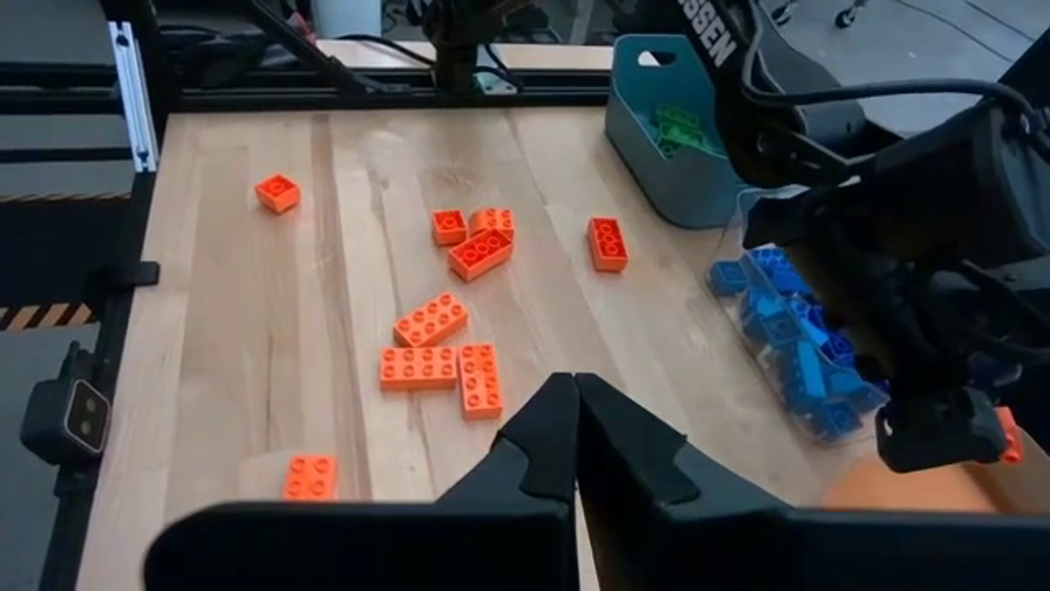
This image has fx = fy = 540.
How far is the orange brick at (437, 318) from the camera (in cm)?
50.2
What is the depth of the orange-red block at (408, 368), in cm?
45.4
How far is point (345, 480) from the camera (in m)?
0.404
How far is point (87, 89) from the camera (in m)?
0.626
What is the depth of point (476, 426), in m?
0.449
